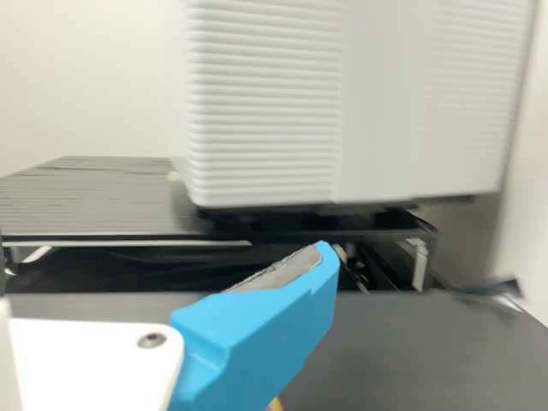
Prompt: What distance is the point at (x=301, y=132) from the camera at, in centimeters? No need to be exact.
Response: 34 cm

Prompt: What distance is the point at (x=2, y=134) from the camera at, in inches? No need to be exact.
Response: 38 in

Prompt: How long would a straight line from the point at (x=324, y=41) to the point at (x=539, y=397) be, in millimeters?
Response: 282 mm

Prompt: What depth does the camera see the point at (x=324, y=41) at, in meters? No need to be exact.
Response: 0.32 m

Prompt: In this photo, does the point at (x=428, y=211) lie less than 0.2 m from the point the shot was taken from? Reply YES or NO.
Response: NO

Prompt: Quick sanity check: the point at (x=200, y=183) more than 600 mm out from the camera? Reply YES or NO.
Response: NO

